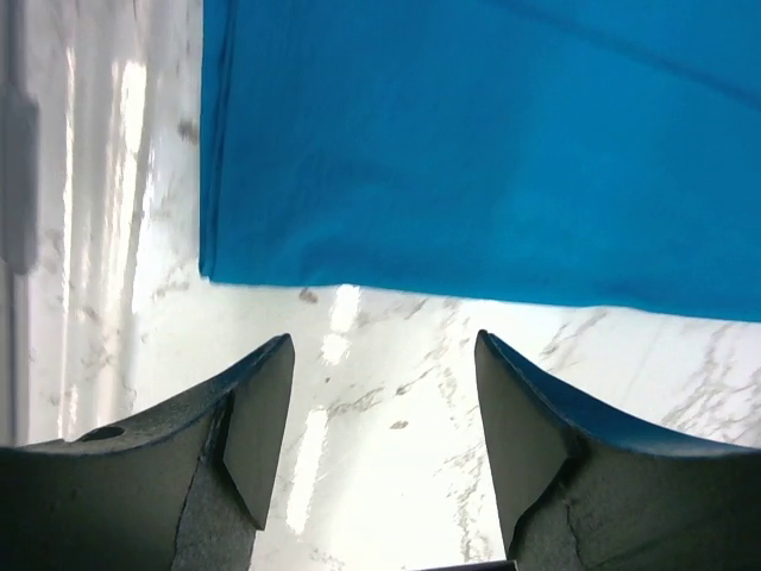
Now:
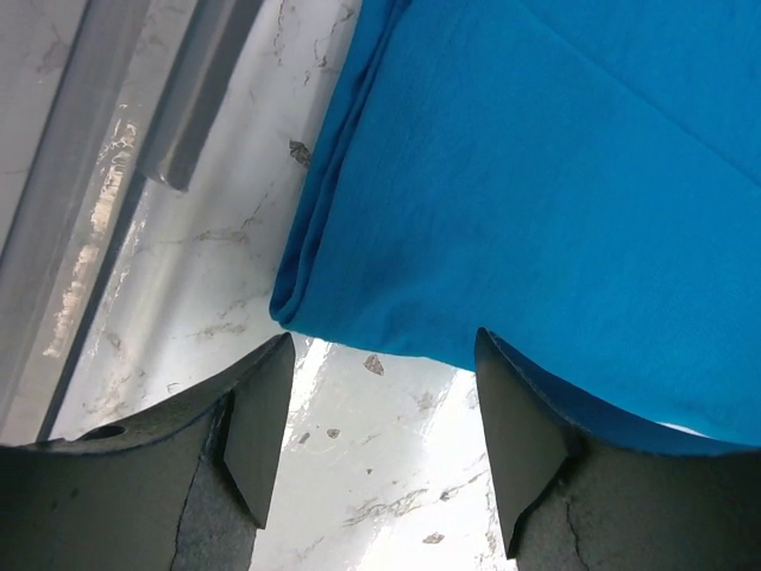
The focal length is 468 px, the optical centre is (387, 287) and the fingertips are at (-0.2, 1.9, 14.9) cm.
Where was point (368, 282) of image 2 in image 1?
[273, 233]
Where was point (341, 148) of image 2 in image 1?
[221, 127]
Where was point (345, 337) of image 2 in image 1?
[268, 279]
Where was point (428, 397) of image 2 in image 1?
[363, 315]
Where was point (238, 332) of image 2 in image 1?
[184, 289]
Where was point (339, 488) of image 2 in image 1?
[304, 396]
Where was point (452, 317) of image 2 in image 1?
[362, 248]
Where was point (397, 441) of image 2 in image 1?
[346, 354]
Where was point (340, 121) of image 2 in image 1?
[214, 102]
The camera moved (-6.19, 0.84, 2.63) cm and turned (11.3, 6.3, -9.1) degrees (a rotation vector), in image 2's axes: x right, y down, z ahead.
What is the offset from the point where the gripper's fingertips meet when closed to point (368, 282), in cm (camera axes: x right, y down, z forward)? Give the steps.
Match in image 1: (273, 233)
Lens distortion: small
Without the rotation = (273, 233) rotated by (-11.3, -6.3, 9.1) degrees = (221, 303)
Disparity in x = 221 - 368 = -147 px
Pixels from centre = 221 - 387 = -166 px
Depth = (focal length * move right - pixels from centre * move ahead) / disparity = (468 * (-6.19) - (-166) * 2.63) / (-147) = (-2896.92 - (-436.58)) / (-147) = -2460.34 / (-147) = 16.7 cm
Right of the camera = (x - centre x) * depth / focal length = (368 - 387) * 16.7 / 468 = -0.7 cm
Down from the camera = (y - centre y) * depth / focal length = (282 - 287) * 16.7 / 468 = -0.2 cm
Offset = (right, down, depth) - fingertips = (-0.7, -0.2, 16.7) - (-0.2, 1.9, 14.9) = (-0.5, -2.1, 1.8) cm
If I closed now, would that point be between the fingertips? no
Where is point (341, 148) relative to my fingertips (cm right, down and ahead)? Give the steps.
Match in image 1: (221, 127)
Lens distortion: small
Without the rotation = (221, 127) rotated by (-11.3, -6.3, 9.1) degrees = (192, 192)
Disparity in x = 192 - 341 = -149 px
Pixels from centre = 192 - 387 = -195 px
Depth = (focal length * move right - pixels from centre * move ahead) / disparity = (468 * (-6.19) - (-195) * 2.63) / (-149) = (-2896.92 - (-512.85)) / (-149) = -2384.07 / (-149) = 16.0 cm
Right of the camera = (x - centre x) * depth / focal length = (341 - 387) * 16.0 / 468 = -1.6 cm
Down from the camera = (y - centre y) * depth / focal length = (148 - 287) * 16.0 / 468 = -4.8 cm
Offset = (right, down, depth) - fingertips = (-1.6, -4.8, 16.0) - (-0.2, 1.9, 14.9) = (-1.4, -6.7, 1.1) cm
If I closed now, would that point be between the fingertips? no
